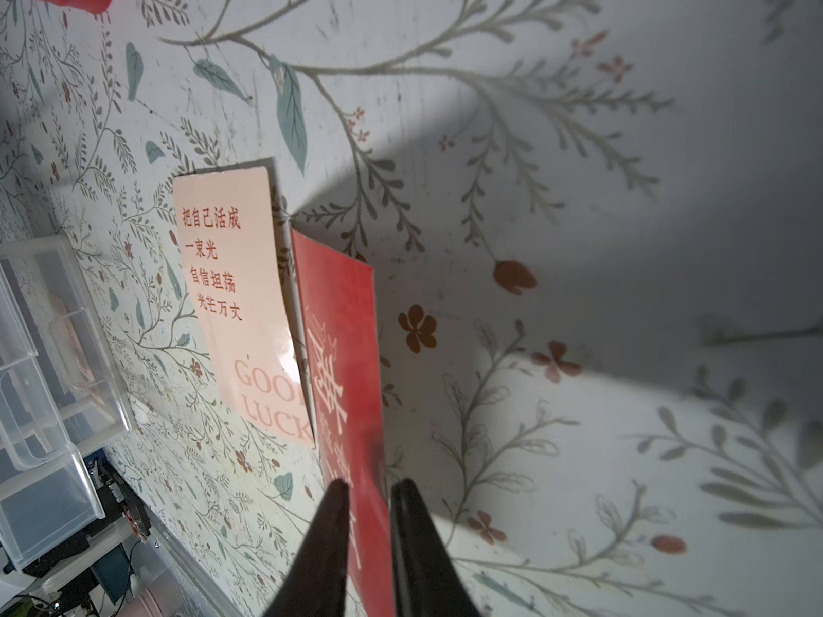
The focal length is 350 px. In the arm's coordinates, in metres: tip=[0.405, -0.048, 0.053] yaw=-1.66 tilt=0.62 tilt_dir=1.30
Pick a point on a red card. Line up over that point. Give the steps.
Red card: pixel (329, 343)
Spot straight below the gripper: (444, 413)
Gap right in the picture ≈ -0.035 m
Gap up in the picture ≈ 0.026 m
Picture right, in the arm's axes = (cos(yaw), sin(yaw)) = (cos(-1.66), sin(-1.66)) = (-0.089, -0.996)
Picture up, in the arm's axes = (-sin(yaw), cos(yaw)) = (0.996, -0.089)
Move = gap right * picture right + gap up * picture up = -0.035 * (-0.089, -0.996) + 0.026 * (0.996, -0.089) = (0.029, 0.033) m
New position = tip + move = (0.405, -0.048) + (0.029, 0.033) = (0.434, -0.015) m
Length of the move = sqrt(0.029^2 + 0.033^2) = 0.044 m
Lined up before the move (within 0.02 m)? 0.044 >= 0.02, so no
